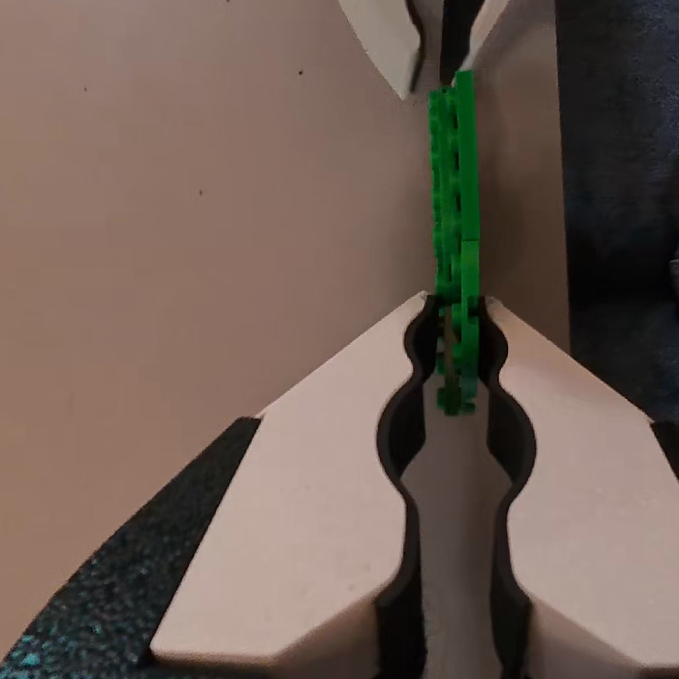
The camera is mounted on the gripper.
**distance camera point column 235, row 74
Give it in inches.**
7.4 in.

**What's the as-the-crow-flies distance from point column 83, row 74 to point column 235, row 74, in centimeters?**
4.1 cm.

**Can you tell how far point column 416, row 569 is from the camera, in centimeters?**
7.2 cm.

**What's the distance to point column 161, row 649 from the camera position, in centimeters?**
6.7 cm.

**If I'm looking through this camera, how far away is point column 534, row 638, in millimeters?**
66 mm.

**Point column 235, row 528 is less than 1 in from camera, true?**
Nope.

